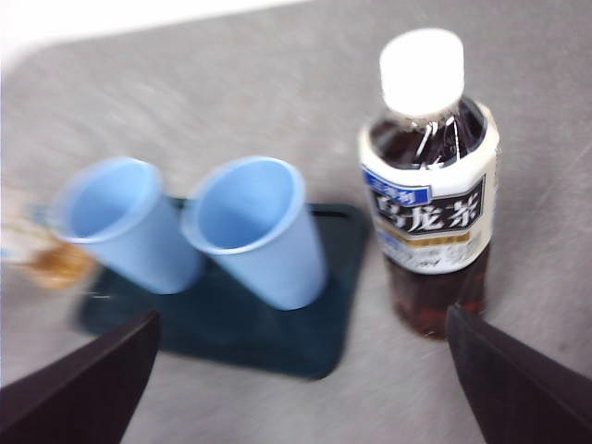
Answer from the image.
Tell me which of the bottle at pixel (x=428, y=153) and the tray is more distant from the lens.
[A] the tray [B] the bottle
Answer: [A]
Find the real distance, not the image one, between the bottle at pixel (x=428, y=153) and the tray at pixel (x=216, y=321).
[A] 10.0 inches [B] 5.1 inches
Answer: [A]
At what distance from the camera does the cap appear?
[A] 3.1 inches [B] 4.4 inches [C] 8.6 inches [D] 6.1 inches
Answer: [D]
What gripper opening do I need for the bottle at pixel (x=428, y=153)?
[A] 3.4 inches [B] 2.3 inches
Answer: [B]
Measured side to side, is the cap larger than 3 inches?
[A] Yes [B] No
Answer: [B]
